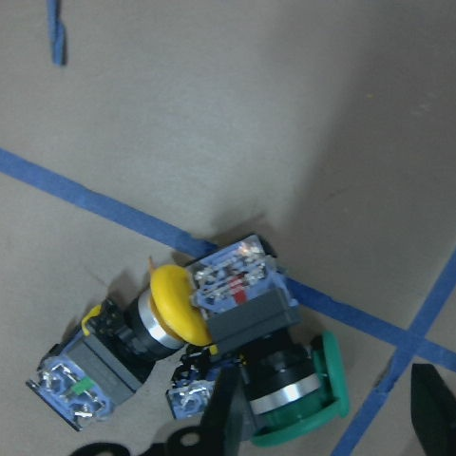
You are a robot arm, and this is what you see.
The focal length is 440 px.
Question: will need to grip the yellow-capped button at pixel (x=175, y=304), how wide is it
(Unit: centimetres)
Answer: Around 1.5cm across.

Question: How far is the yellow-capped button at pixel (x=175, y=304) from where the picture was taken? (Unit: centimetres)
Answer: Roughly 17.6cm.

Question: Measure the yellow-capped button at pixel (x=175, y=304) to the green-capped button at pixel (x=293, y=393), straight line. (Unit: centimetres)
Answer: Straight line: 5.8cm.

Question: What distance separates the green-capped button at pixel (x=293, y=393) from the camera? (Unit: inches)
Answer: The green-capped button at pixel (x=293, y=393) sits about 6.7in away.

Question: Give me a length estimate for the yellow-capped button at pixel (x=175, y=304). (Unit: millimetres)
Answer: Roughly 33mm at its longest.

